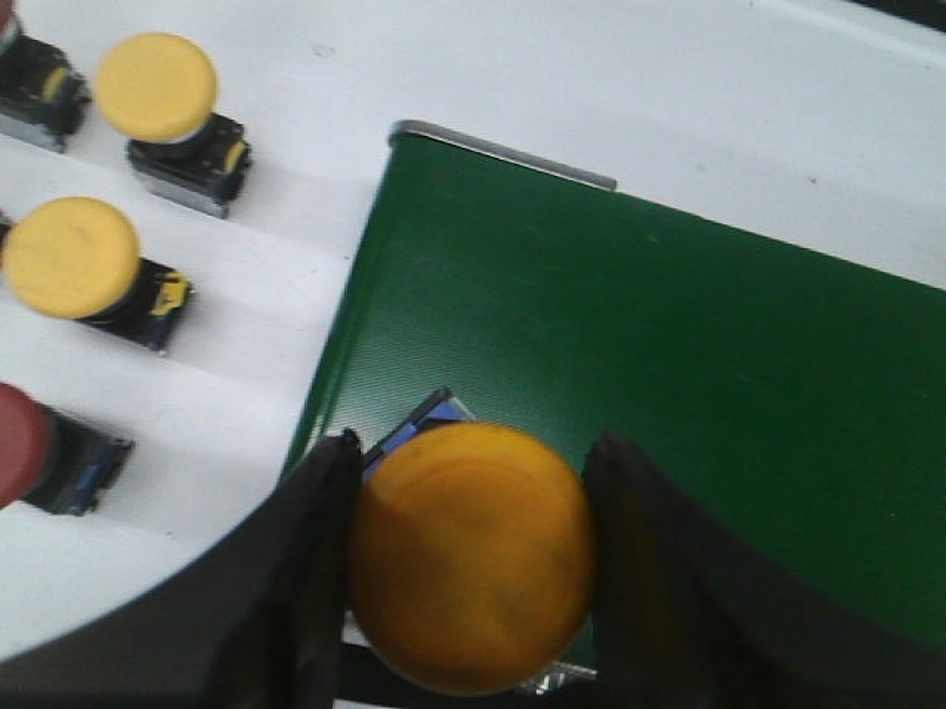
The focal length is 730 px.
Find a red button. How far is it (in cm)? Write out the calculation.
Position in the image: (24, 429)
Edge pixels: (25, 395), (25, 494)
Size in the image = 494 − 395 = 99 px
Physical size ≈ 2.8 cm
Depth = focal length × physical size / size in the image = 730 × 2.8 / 99 = 20.6 cm
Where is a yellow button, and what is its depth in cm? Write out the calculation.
Position in the image: (70, 254)
Edge pixels: (71, 198), (71, 318)
Size in the image = 318 − 198 = 120 px
Physical size ≈ 3.7 cm
Depth = focal length × physical size / size in the image = 730 × 3.7 / 120 = 22.5 cm
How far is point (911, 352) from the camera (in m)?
0.25
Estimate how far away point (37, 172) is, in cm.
29.8
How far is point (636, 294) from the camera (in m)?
0.25
